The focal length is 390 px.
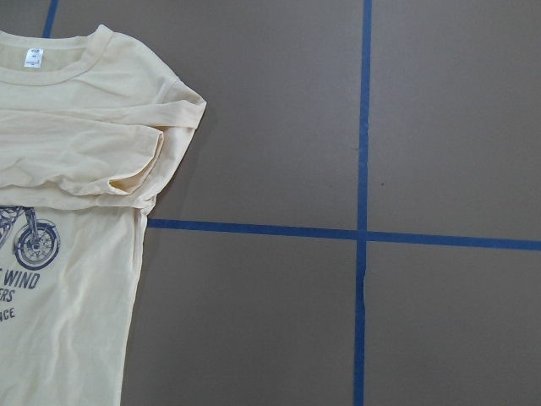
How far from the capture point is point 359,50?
1.502 feet

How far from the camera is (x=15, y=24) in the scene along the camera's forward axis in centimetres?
49.9

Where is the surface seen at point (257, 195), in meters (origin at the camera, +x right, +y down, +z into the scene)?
(-0.015, -0.006, 0.423)

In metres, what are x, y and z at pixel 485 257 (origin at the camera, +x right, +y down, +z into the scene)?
(0.214, 0.056, 0.391)

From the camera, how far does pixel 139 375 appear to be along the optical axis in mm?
385

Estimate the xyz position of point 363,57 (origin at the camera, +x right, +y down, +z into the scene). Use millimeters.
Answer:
(107, -168, 455)

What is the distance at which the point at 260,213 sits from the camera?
41.7cm

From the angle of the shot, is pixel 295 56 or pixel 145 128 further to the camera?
pixel 295 56

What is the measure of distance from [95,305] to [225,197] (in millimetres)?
173

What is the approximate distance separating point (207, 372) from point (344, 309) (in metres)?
0.148

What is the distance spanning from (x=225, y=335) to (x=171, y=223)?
13.0cm

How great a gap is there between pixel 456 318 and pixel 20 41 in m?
0.598

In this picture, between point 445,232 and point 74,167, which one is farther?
point 74,167

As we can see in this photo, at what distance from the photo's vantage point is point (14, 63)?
483 mm

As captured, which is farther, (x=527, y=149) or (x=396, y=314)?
(x=527, y=149)

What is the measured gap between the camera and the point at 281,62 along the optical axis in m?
0.461

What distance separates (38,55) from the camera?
48.4 cm

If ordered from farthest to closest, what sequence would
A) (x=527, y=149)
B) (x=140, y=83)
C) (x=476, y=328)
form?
(x=140, y=83), (x=527, y=149), (x=476, y=328)

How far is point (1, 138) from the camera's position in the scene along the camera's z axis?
457 mm

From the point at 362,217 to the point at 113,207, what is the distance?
267 millimetres

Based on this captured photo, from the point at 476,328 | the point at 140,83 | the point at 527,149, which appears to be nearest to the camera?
the point at 476,328

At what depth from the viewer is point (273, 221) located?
415 millimetres

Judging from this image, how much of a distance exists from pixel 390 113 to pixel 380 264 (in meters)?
0.168
